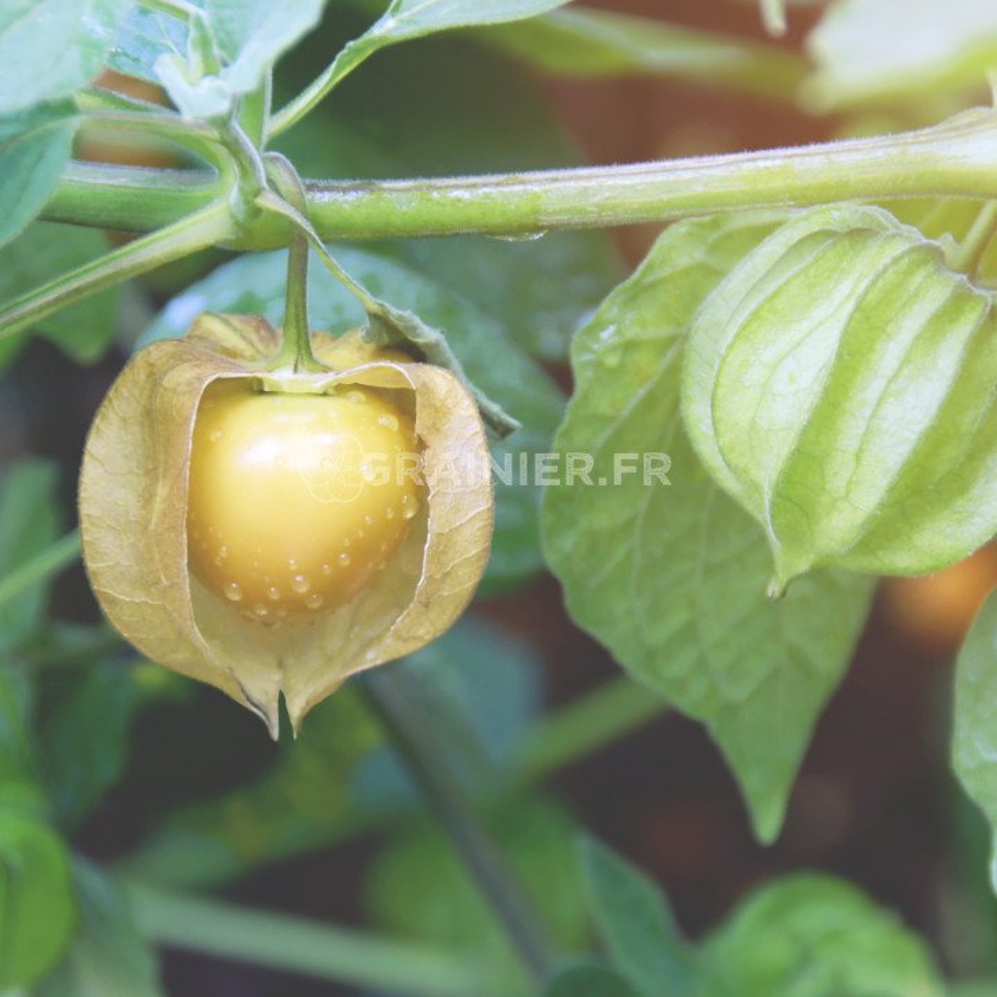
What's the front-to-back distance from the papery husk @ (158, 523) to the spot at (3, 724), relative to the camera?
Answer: 7.9 cm
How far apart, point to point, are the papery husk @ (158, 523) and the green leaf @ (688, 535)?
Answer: 5.2 cm
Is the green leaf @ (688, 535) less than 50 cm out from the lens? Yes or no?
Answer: yes
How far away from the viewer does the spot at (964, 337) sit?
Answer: 16.6 cm
